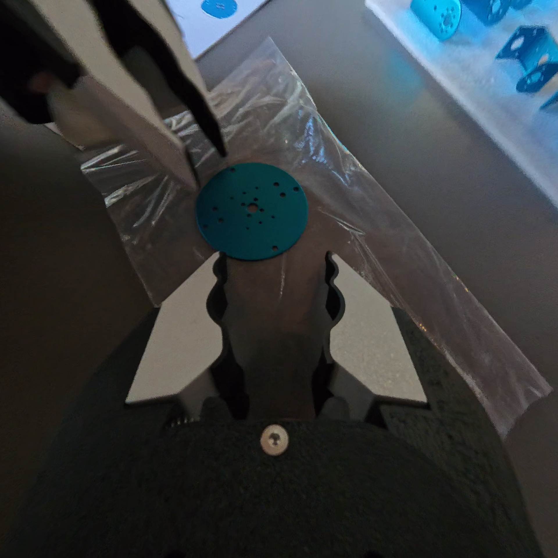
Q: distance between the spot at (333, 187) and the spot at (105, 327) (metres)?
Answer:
That's roughly 0.180 m.
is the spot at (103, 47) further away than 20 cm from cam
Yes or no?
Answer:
no
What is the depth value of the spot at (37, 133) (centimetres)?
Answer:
Depth: 18.3 cm.
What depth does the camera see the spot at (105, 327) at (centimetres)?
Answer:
Somewhere near 14.3 cm.
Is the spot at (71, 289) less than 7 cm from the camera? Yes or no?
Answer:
no
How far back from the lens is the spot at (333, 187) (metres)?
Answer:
0.176 m from the camera.
